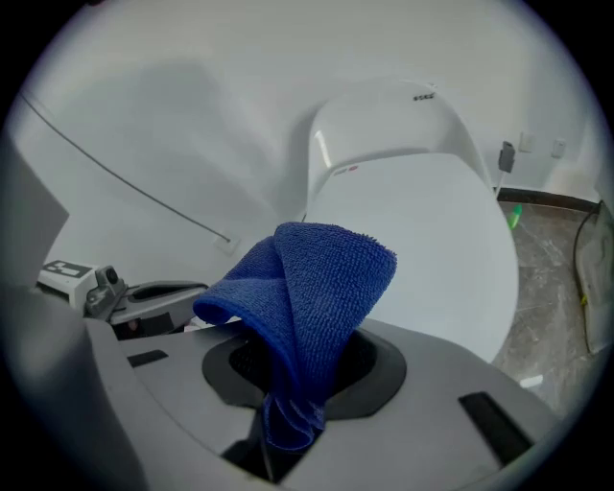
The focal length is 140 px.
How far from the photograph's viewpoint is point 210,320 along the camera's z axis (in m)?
0.09

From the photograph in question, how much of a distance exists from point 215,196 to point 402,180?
61.8cm

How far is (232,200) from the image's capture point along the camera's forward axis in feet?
1.88

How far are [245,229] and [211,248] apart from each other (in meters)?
0.17

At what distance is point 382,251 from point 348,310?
0.03m

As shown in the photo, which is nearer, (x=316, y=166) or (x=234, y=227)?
(x=316, y=166)

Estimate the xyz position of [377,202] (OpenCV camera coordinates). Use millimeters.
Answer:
(129, -73, 248)

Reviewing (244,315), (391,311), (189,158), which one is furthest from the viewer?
(189,158)

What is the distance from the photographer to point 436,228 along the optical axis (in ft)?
0.58

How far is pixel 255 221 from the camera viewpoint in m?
0.67

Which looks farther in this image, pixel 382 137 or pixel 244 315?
pixel 382 137

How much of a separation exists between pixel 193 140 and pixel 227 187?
253 millimetres

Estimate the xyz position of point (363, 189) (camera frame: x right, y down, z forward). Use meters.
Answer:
(0.113, -0.108, 0.275)

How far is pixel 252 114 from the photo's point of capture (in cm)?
60.1

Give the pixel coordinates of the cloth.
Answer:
(307, 288)

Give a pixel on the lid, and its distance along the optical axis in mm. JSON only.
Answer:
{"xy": [432, 240], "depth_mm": 178}

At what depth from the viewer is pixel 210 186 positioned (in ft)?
1.61

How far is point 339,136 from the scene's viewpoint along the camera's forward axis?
32.6cm

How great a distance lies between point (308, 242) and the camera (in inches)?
3.42
